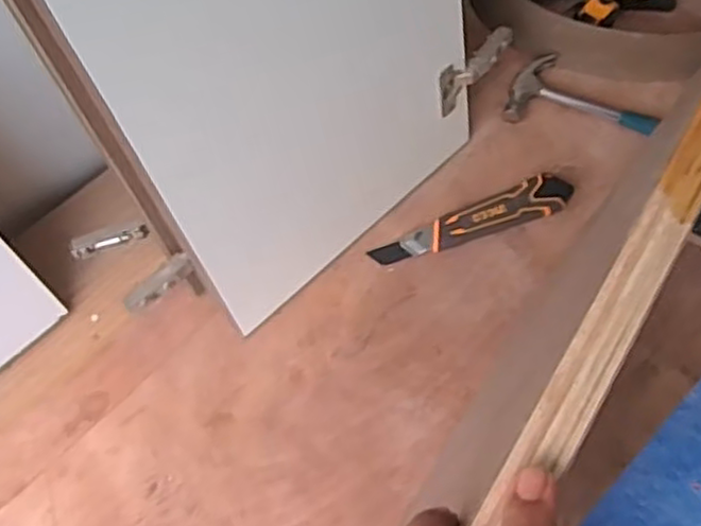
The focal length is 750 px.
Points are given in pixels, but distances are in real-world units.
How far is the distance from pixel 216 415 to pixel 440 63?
0.411m

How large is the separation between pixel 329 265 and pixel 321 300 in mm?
43

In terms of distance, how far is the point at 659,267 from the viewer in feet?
0.977

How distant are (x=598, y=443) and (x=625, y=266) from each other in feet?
1.504

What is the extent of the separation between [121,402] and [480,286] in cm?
38.3

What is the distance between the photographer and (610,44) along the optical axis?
0.855 metres

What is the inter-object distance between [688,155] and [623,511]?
3.656 feet

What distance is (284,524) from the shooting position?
0.698 meters

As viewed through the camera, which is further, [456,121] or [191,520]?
[456,121]

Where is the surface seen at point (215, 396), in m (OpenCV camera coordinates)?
(-0.133, 0.131, 0.734)

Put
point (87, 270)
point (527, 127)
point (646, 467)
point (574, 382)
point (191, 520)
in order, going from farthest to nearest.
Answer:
point (646, 467), point (527, 127), point (87, 270), point (191, 520), point (574, 382)

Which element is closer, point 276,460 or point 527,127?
point 276,460

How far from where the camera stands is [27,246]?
79.0cm

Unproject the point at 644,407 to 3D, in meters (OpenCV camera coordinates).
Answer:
(0.289, 0.143, 0.733)

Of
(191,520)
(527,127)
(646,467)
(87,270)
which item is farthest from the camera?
(646,467)

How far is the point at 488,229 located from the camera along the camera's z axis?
79.8 centimetres

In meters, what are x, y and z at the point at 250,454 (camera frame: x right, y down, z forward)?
(-0.096, 0.184, 0.715)

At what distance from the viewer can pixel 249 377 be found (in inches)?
29.33

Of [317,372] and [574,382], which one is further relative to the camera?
[317,372]

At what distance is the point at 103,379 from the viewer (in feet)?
2.424

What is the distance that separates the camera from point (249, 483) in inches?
27.75

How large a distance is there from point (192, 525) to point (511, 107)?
56.5 cm

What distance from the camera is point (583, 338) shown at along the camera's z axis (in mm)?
287
